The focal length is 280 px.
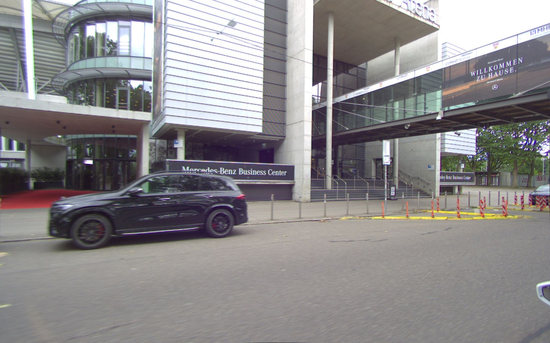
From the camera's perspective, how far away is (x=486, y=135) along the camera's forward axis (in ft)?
178

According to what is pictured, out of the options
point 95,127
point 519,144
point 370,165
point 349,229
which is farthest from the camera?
point 519,144

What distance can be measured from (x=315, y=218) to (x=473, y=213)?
760cm

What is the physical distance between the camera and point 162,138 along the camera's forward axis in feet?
71.3

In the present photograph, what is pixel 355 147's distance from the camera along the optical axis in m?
32.8

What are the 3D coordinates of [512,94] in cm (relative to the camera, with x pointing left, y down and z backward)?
(-1050, -338, -1257)

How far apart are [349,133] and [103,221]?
68.1 ft

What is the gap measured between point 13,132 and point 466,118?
3091 cm

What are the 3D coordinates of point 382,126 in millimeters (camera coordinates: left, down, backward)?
(-7572, -3278, -20228)

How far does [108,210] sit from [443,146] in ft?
97.1

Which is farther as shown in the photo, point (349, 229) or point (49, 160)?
point (49, 160)

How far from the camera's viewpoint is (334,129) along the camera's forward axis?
22686 mm

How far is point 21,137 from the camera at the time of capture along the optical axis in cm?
2334

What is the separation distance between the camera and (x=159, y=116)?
1574 centimetres

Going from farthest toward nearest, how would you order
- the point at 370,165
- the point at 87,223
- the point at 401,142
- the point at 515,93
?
the point at 370,165, the point at 401,142, the point at 515,93, the point at 87,223

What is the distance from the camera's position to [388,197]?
21.7m

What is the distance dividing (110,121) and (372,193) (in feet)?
60.6

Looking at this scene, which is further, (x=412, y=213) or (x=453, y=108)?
(x=453, y=108)

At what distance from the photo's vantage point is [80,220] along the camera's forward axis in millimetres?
6363

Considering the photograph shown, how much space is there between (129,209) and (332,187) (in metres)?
16.4

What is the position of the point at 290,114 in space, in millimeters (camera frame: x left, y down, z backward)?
(-914, -3873, -19280)

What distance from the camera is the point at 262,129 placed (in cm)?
1924

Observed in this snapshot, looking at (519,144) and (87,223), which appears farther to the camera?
(519,144)
